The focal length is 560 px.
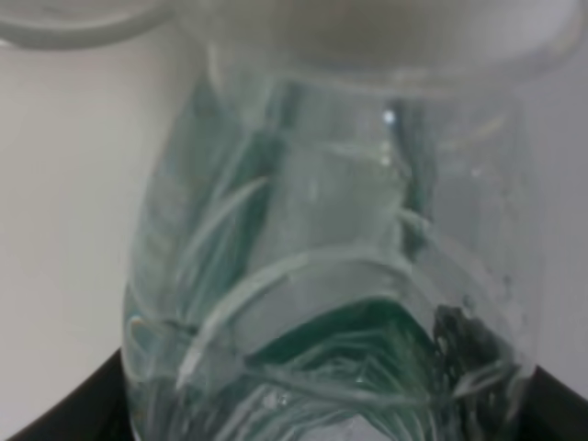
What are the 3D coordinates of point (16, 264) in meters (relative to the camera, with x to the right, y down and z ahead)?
(-0.099, 0.015, 0.200)

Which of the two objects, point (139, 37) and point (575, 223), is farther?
point (575, 223)

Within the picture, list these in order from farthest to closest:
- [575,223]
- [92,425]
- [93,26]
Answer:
[575,223] > [93,26] > [92,425]

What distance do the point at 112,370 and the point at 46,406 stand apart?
17 millimetres

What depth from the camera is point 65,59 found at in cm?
19.1

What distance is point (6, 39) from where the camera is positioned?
7.14 inches

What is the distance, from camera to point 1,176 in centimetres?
17.8

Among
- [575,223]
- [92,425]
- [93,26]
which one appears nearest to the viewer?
[92,425]

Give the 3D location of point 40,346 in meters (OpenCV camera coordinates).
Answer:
(-0.105, 0.052, 0.232)

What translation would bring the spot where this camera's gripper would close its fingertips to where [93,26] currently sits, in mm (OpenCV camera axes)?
(-73, -97, 76)

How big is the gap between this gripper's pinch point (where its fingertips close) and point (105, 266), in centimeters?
14.4

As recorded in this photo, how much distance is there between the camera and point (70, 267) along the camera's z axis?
8.75 inches

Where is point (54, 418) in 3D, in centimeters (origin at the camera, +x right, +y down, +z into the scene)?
(-3.5, 2.8, 8.1)

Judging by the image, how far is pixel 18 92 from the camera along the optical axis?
0.180 meters

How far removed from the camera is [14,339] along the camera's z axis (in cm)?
21.8

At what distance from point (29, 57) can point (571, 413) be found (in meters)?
0.183

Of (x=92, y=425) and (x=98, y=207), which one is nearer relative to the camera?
(x=92, y=425)

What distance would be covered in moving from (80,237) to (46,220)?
19 millimetres

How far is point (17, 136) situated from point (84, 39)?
0.041 m

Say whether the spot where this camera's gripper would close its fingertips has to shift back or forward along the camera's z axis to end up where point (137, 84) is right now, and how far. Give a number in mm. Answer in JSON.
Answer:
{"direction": "forward", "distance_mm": 89}

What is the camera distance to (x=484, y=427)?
0.113m

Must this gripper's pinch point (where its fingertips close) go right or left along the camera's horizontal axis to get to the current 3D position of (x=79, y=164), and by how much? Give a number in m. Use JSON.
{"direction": "left", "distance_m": 0.080}

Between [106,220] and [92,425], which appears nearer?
[92,425]

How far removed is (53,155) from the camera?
19.2 cm

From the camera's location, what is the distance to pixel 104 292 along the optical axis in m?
0.245

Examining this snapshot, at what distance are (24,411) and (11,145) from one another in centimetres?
12.0
